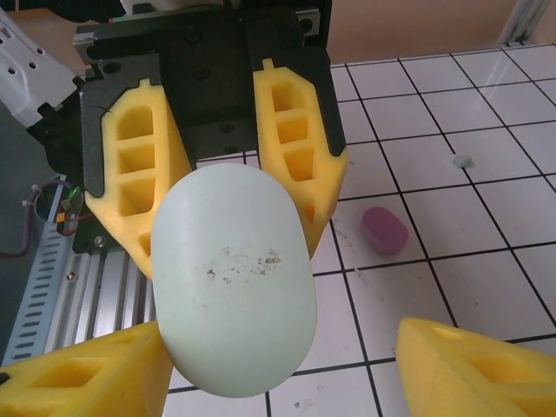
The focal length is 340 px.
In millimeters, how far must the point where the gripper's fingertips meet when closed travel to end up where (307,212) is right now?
36

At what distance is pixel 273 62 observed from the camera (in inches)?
4.40

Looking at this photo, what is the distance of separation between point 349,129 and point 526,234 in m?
0.27

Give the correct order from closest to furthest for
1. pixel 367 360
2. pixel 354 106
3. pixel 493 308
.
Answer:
pixel 367 360 → pixel 493 308 → pixel 354 106

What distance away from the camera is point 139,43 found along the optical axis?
4.63 inches

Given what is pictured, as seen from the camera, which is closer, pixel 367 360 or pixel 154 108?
pixel 154 108

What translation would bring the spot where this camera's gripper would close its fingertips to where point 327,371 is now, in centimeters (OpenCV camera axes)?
(4.6, 12.0, 23.8)

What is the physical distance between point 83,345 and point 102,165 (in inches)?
2.04

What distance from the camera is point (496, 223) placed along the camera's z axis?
42.1cm

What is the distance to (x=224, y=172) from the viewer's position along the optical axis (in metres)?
0.09

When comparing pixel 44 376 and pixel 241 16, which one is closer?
pixel 44 376

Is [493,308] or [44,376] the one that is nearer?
[44,376]

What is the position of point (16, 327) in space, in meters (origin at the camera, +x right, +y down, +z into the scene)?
(-0.281, 0.124, 0.366)

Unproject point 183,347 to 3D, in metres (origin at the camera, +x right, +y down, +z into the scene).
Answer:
(-0.022, 0.031, 0.079)

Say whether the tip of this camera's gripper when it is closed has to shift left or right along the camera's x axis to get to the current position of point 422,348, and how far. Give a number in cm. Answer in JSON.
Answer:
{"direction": "right", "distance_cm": 3.1}

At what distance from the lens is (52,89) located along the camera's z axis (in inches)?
12.94

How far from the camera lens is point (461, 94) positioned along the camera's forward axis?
0.57m

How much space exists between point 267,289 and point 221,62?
0.09 m

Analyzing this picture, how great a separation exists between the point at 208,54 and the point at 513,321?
39.1 cm

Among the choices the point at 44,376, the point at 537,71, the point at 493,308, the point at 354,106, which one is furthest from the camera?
the point at 537,71

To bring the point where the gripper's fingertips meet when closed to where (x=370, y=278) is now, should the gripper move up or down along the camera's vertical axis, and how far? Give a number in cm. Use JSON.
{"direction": "down", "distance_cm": 4.0}

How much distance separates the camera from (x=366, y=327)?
354 mm

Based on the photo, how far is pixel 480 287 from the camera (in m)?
0.37

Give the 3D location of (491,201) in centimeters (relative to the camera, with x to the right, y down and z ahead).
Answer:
(27.6, -1.3, 44.0)

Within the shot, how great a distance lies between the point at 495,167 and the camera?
18.64 inches

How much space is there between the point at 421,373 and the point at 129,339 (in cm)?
6.8

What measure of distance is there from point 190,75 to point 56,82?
281mm
